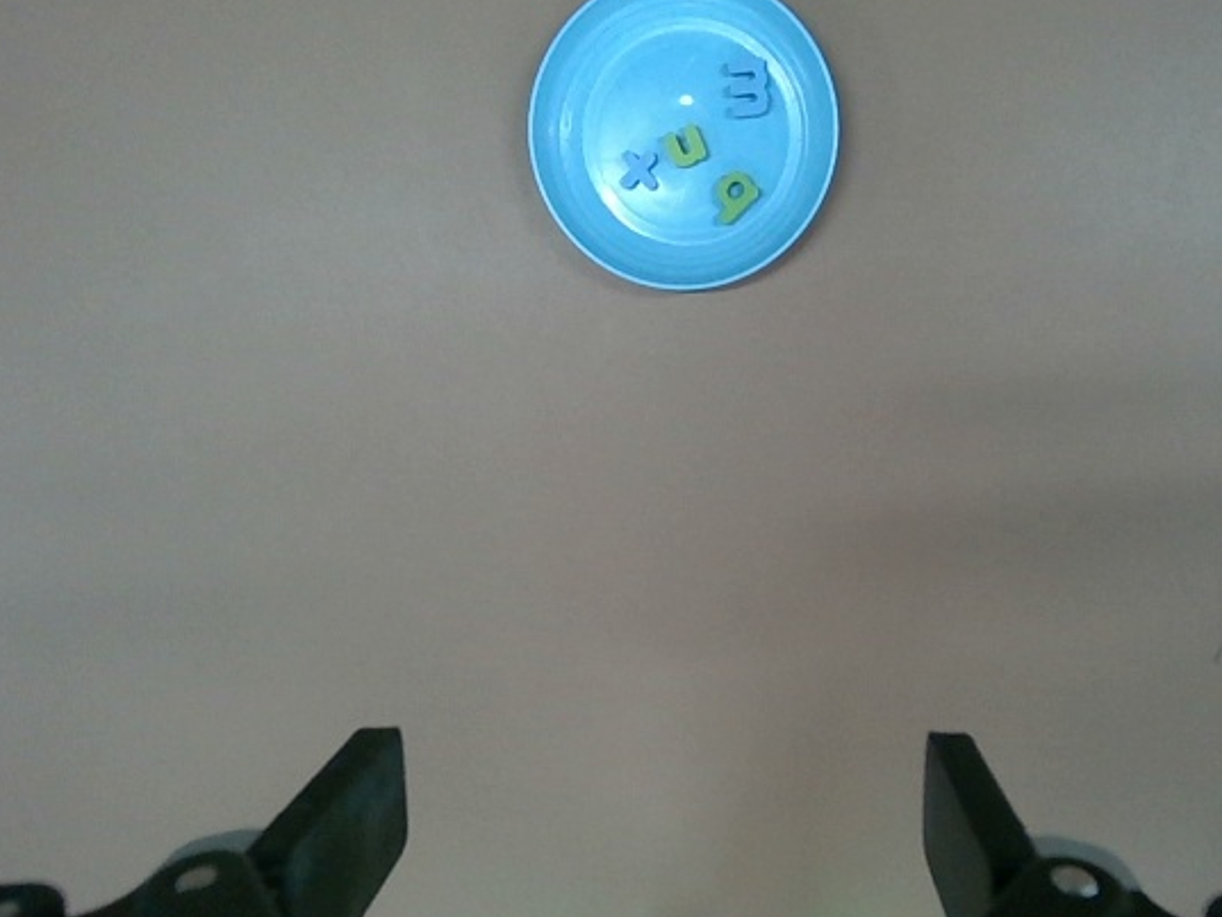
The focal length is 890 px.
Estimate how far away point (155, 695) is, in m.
0.670
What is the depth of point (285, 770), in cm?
67.7
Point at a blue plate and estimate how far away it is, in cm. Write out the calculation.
Position in the image: (599, 76)
Endpoints: (529, 129), (840, 129)
Apparent size = 840 − 529 = 311 px
Actual size ≈ 20.1 cm
Depth = focal length × actual size / apparent size = 890 × 20.1 / 311 = 57.5 cm
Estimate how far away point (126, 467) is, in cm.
64.0
